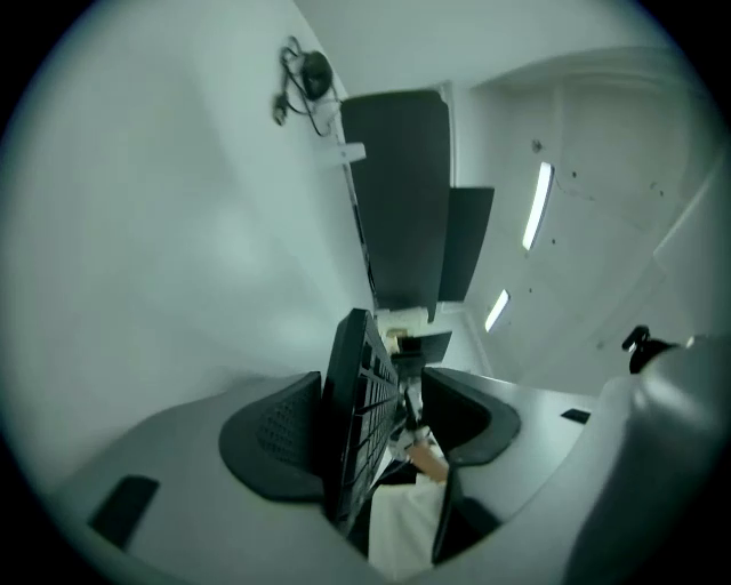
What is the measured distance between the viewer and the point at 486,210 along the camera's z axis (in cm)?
51.4

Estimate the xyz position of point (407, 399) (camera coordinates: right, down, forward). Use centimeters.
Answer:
(9.7, 27.6, 38.0)

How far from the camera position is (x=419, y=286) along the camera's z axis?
608mm

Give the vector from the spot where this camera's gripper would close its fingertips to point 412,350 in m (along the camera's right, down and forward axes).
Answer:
(0.315, 0.397, 1.081)

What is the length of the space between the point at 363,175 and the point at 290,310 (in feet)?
1.246

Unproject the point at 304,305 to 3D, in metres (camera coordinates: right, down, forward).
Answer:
(-0.060, 0.016, 0.157)

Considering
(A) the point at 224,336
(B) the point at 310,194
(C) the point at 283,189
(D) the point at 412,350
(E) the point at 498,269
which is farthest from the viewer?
(E) the point at 498,269

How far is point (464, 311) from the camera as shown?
4600 millimetres

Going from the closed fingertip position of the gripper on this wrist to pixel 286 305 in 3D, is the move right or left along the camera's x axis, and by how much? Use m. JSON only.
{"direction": "left", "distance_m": 0.073}

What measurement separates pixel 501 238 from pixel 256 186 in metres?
4.072

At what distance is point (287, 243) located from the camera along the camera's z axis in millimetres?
135

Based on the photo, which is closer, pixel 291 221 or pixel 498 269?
pixel 291 221

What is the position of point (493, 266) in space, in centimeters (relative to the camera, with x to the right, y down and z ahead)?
(281.1, -48.1, 335.5)

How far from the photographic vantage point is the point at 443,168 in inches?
13.53

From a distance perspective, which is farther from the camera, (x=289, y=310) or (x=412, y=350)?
(x=412, y=350)

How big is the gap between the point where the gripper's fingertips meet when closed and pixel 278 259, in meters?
0.108

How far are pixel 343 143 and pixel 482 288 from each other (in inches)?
183.78

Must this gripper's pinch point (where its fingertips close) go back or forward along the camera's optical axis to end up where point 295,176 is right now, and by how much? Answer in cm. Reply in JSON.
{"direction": "forward", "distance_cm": 3.8}

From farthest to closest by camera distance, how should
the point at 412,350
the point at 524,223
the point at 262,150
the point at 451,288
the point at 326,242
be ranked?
the point at 524,223, the point at 412,350, the point at 451,288, the point at 326,242, the point at 262,150

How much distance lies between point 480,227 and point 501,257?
3492 mm

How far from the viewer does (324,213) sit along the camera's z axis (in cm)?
23.2

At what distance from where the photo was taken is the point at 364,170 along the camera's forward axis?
36.5cm

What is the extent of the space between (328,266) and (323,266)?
1.5cm

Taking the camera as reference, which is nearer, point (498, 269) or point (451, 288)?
point (451, 288)

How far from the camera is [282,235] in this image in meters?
0.129

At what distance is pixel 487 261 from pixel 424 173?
4081 mm

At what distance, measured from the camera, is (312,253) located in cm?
18.5
